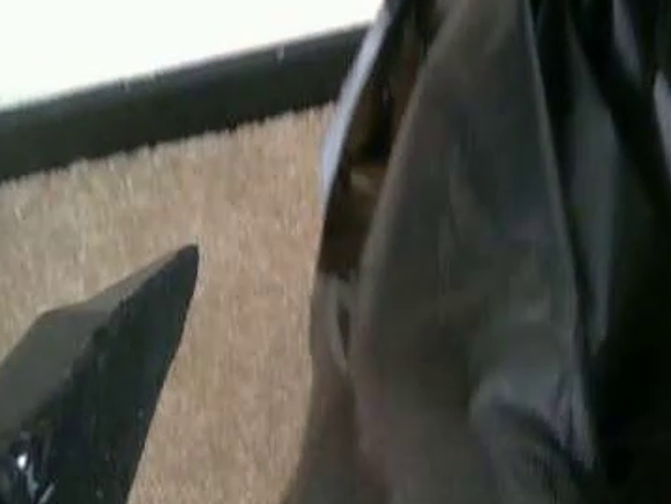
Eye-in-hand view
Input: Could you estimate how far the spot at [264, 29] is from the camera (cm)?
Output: 41.8 centimetres
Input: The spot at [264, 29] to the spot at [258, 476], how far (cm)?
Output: 22.2 centimetres
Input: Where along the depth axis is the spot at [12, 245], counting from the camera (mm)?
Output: 441 millimetres
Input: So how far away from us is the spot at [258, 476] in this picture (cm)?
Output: 38.3 centimetres
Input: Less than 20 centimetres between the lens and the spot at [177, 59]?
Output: No
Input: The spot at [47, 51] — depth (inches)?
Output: 15.5 inches
